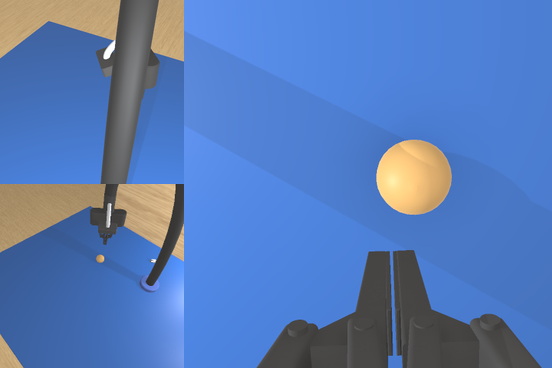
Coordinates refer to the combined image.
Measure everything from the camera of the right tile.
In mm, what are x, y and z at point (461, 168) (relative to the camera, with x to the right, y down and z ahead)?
(58, -9, 264)

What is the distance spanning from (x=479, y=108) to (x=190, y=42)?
173 mm

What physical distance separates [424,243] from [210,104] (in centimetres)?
15.9

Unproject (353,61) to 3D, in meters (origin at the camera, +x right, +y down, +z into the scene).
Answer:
(-0.008, -0.071, 0.250)

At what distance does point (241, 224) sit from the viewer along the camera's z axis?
286 millimetres

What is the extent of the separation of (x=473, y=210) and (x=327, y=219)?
0.094 metres

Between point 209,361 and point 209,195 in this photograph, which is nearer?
point 209,195

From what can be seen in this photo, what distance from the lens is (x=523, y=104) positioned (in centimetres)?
25.0

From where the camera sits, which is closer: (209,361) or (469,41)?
(469,41)

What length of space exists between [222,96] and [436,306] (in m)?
0.194

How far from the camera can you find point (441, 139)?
260mm

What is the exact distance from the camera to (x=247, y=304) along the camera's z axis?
0.996 feet

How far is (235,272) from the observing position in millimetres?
297

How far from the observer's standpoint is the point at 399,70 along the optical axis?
250 mm

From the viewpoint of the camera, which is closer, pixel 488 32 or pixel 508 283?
pixel 488 32

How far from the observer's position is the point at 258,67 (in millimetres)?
255

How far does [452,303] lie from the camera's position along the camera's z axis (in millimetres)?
292
